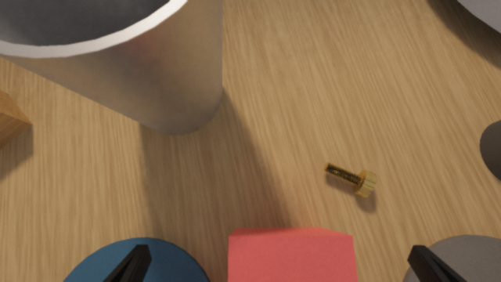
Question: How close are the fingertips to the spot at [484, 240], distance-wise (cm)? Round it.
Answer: 12 cm.

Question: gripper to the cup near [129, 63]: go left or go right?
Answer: Left.

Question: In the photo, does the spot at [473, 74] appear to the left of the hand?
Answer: No.

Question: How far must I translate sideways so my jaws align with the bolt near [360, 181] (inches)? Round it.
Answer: Right by 2 in.

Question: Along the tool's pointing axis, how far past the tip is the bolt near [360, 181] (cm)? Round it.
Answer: 4 cm.

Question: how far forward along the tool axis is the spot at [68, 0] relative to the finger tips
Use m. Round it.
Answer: 0.05 m.

